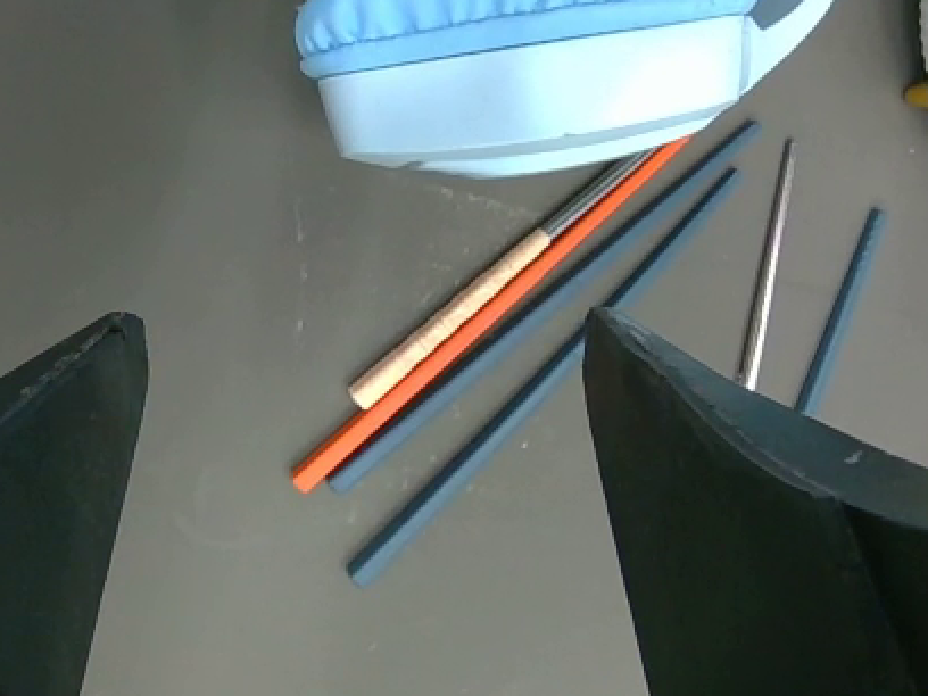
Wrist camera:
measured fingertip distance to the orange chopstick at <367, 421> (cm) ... 13.6
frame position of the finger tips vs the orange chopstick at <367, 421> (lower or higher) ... higher
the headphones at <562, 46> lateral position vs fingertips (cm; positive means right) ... 4.2
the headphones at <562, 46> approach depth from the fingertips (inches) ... 2.6
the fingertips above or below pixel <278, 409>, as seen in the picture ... above
